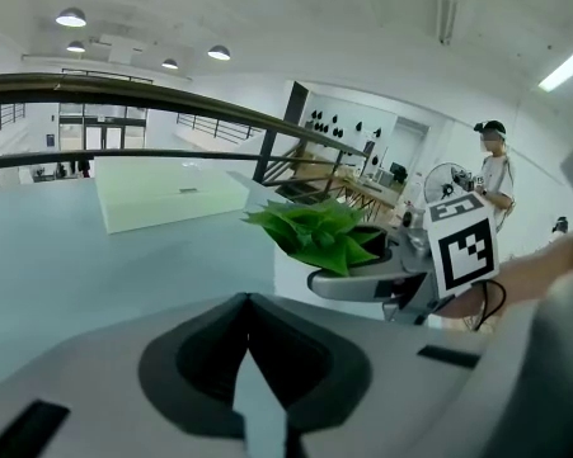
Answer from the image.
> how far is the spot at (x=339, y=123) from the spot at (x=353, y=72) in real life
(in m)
About 2.02m
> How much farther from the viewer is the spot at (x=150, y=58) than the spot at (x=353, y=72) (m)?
About 0.76m
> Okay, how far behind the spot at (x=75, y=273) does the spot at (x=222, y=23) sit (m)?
About 2.67m
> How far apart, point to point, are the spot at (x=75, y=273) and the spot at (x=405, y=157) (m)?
About 6.39m
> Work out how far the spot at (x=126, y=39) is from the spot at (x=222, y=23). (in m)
About 2.76m
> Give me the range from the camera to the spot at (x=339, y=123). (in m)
About 4.80m
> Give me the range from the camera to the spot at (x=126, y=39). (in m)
About 2.34m
